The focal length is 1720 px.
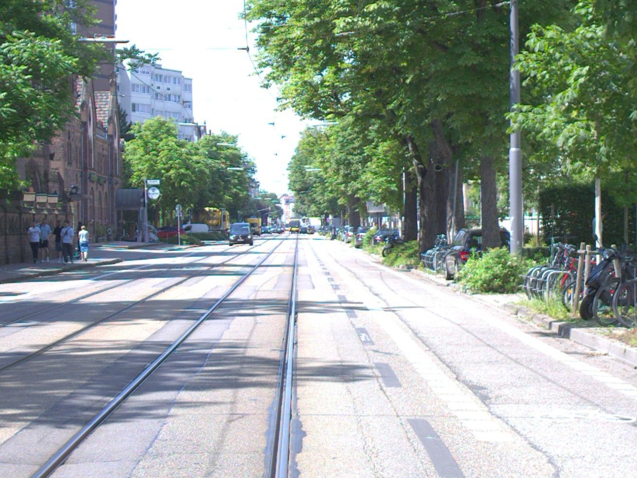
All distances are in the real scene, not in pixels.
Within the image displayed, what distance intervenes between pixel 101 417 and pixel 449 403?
10.4ft

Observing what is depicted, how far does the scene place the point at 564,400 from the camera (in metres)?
15.6

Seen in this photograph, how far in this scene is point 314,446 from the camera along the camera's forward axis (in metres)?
11.7

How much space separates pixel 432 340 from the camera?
919 inches

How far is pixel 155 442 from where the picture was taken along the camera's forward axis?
12.2m

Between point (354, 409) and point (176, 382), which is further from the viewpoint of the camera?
point (176, 382)

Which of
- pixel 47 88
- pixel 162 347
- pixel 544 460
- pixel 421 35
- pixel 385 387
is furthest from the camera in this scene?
pixel 47 88

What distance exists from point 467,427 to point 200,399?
3064 mm

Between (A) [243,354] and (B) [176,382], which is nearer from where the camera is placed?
(B) [176,382]

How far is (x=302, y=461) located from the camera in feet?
36.8

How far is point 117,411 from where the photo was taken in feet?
46.9

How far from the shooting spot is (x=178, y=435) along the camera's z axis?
41.4 feet

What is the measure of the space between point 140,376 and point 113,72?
172ft

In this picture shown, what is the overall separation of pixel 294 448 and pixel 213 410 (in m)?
2.29

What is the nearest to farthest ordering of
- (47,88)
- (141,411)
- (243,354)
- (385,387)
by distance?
(141,411) → (385,387) → (243,354) → (47,88)

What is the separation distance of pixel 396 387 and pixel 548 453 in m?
4.90

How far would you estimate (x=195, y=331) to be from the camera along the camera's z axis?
25.2 metres

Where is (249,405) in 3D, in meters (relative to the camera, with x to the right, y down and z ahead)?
(-0.60, 1.42, 14.80)

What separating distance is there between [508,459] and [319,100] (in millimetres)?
59238

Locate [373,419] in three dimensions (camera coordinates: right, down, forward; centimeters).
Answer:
(44, 144, 1378)

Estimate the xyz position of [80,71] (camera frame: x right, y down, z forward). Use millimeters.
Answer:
(-8495, -5927, 61193)

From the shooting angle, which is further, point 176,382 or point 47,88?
point 47,88

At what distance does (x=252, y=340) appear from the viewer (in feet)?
74.7
